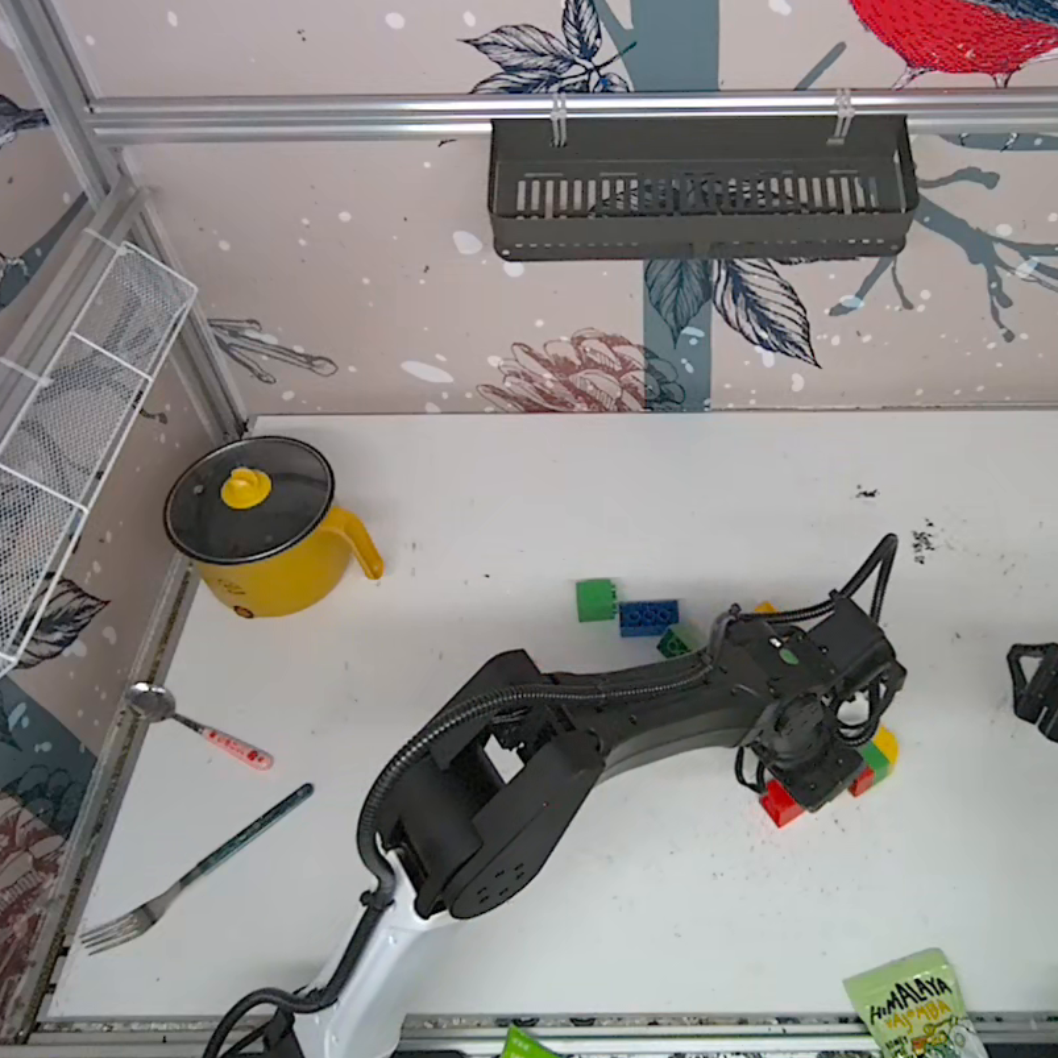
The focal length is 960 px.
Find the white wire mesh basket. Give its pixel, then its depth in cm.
(71, 426), 94.9 cm
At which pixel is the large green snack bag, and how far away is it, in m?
(913, 1007), 0.784 m
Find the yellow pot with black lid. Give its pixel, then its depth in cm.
(258, 519), 100.8 cm
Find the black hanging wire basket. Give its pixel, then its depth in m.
(560, 187), 0.955 m
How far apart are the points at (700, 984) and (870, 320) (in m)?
0.763
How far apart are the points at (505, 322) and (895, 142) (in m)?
0.490
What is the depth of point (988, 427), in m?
1.238
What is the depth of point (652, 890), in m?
0.859
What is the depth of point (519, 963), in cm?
83.5
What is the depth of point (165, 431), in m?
1.139
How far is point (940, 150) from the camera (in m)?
1.008
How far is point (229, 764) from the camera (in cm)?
93.4
